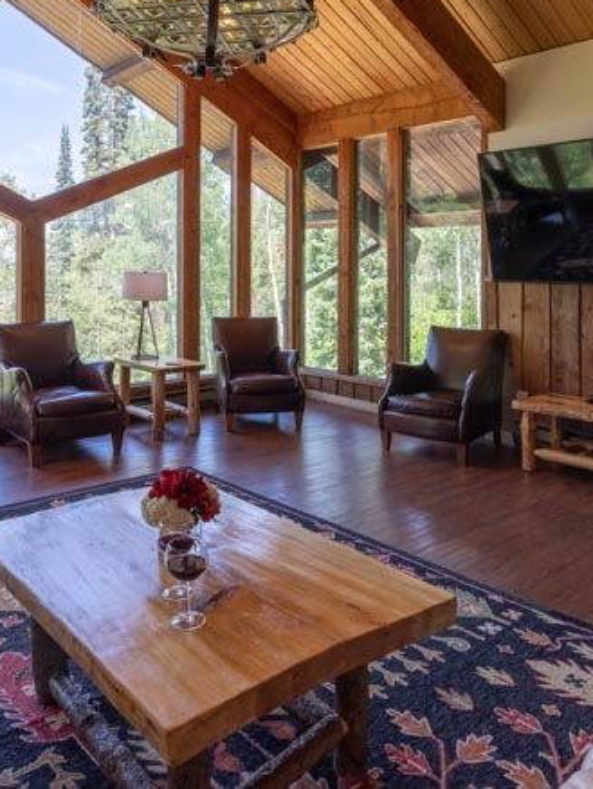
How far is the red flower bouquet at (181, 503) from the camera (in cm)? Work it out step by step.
Edge pixels: (142, 500), (220, 500)
Actual size ~ 21.2 cm
Apparent size = 220 - 142 = 78 px
Focal length ~ 720 px
Depth = focal length * actual size / apparent size = 720 * 21.2 / 78 = 195.7 cm
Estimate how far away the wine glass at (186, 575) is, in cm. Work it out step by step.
Edge pixels: (184, 534), (189, 630)
Actual size ~ 24.0 cm
Apparent size = sqrt((189 - 184)**2 + (630 - 534)**2) = 96 px
Depth = focal length * actual size / apparent size = 720 * 24.0 / 96 = 180.0 cm
